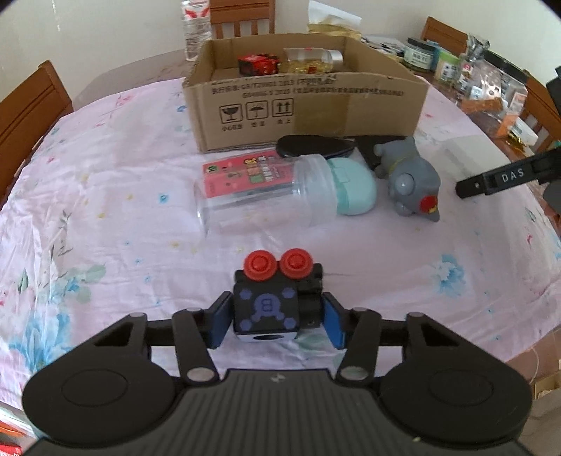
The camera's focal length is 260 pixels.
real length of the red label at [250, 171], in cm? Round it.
7

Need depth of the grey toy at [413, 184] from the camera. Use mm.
173

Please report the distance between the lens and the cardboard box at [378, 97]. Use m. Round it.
0.22

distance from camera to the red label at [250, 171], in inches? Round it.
9

